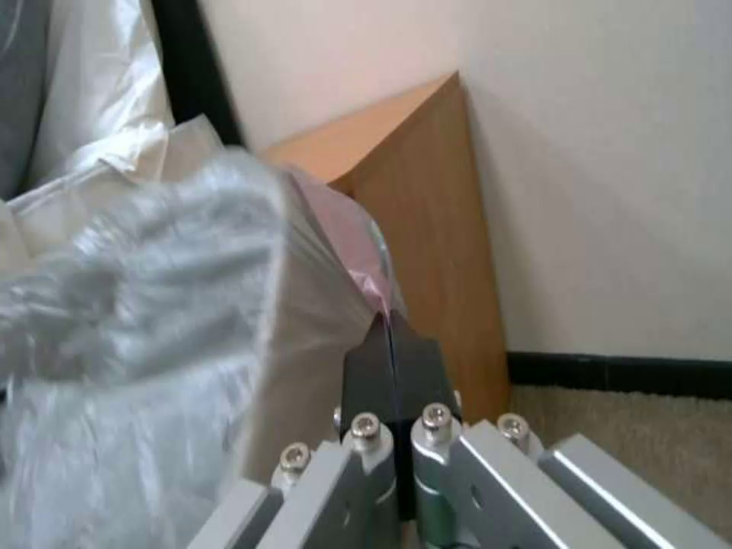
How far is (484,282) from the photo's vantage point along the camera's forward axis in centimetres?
60.7

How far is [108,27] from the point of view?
0.64m

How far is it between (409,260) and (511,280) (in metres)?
0.31

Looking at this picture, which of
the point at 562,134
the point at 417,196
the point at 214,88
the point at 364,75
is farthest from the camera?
the point at 214,88

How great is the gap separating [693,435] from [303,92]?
0.75 meters

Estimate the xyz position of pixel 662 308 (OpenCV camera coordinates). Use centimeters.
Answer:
(42.8, 3.4, 53.3)

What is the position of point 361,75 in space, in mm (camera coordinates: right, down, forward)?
(-9, -258, 629)

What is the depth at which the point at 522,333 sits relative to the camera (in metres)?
0.68

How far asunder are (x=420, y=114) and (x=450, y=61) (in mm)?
148

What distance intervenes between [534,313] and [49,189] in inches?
30.68

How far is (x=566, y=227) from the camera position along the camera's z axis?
0.56 m

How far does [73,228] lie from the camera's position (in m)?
0.55

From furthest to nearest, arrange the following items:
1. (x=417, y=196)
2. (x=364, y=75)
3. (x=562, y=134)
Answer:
(x=364, y=75)
(x=562, y=134)
(x=417, y=196)

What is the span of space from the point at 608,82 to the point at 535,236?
0.19 metres

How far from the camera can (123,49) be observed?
0.65 metres

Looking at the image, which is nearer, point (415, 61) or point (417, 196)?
point (417, 196)

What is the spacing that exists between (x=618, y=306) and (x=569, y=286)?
0.230 ft

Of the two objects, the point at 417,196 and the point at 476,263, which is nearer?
the point at 417,196

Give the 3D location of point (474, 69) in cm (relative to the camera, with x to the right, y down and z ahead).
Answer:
(15.6, -22.7, 53.5)

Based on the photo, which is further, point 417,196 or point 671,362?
point 671,362

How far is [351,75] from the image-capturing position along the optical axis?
63.7cm

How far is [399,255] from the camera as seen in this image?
0.39 meters

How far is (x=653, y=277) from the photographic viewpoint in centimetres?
52.2
